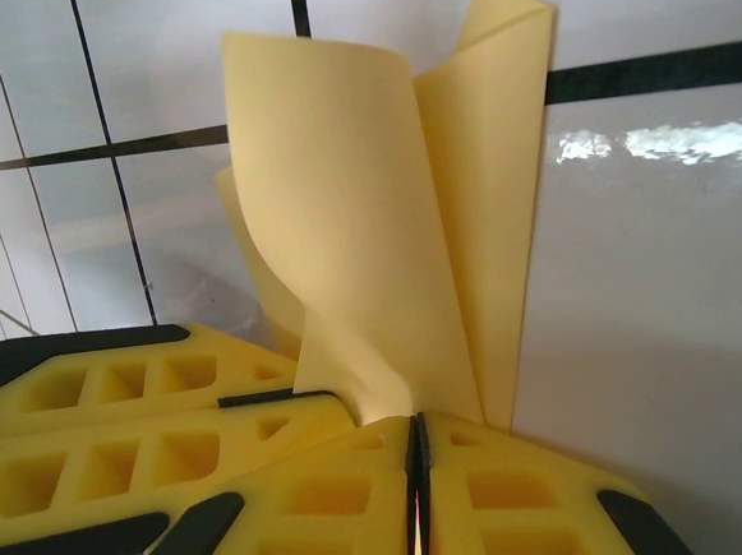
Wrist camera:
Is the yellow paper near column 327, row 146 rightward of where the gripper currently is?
No

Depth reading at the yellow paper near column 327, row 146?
7.1 centimeters

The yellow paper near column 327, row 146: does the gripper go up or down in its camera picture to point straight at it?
Up

